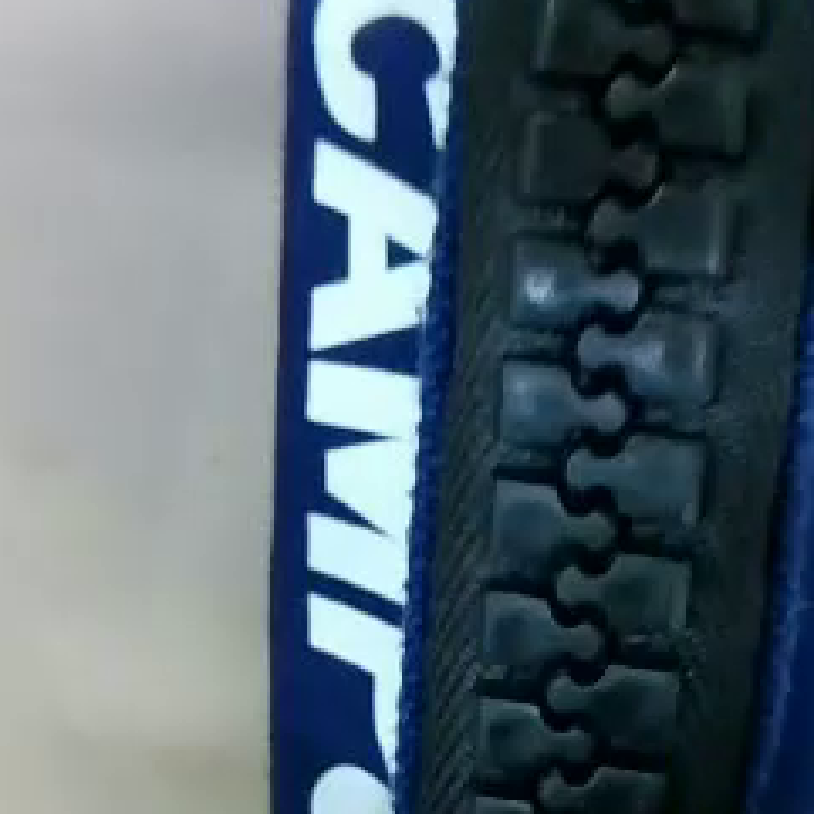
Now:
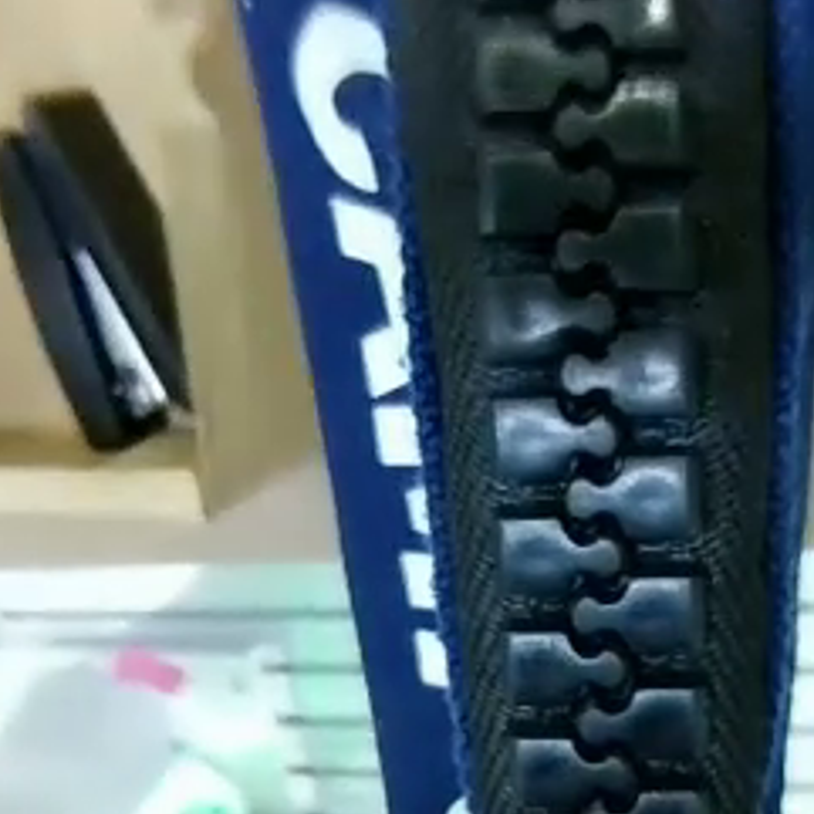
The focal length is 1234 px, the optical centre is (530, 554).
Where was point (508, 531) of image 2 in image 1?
moved
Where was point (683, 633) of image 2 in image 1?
moved
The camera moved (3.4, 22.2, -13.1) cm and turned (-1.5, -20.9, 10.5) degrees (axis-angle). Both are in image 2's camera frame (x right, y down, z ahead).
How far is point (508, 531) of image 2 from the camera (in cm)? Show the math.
Match in image 1: it moved, so can't triangulate
Depth: about 8.0 cm
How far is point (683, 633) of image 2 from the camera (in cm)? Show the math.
Match in image 1: it moved, so can't triangulate
Depth: about 8.2 cm
